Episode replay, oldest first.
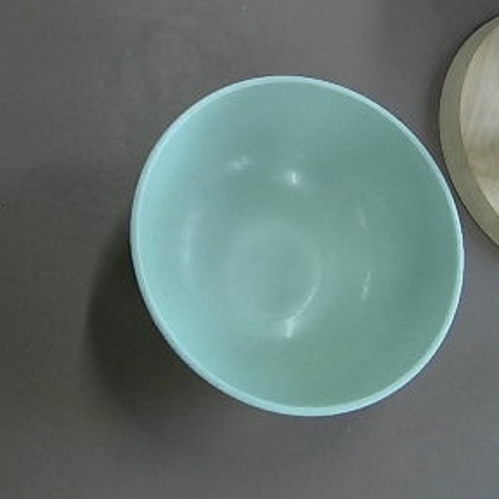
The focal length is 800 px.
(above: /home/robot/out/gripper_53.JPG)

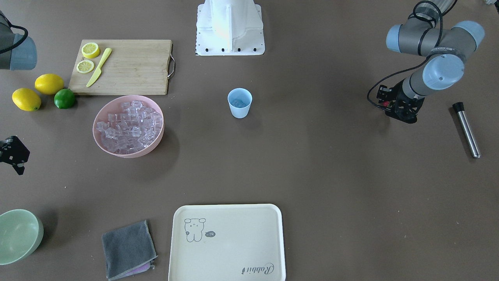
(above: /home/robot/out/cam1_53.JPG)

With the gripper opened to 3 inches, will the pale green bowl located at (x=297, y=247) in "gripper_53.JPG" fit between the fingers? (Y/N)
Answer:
N.
